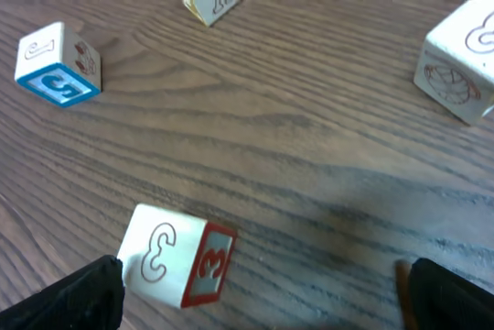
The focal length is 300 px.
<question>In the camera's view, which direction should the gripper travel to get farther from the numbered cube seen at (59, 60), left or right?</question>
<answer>Right</answer>
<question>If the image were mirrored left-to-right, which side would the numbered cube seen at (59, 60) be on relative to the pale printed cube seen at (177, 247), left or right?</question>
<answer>Right</answer>
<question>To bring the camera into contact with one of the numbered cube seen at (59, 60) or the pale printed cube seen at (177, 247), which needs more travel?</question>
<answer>The numbered cube</answer>
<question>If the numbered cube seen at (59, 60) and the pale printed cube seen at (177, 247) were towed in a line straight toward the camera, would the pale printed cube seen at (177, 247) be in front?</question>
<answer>Yes</answer>
